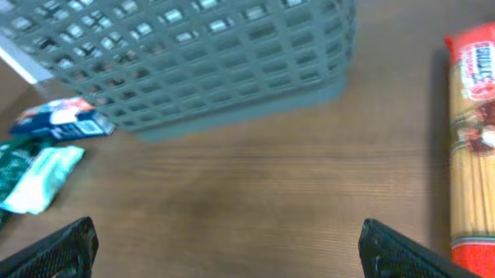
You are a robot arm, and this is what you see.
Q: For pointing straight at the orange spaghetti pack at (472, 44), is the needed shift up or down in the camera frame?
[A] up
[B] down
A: [A] up
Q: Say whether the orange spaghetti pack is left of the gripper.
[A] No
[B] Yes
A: [A] No
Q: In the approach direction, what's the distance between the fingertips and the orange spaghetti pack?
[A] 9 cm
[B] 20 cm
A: [B] 20 cm
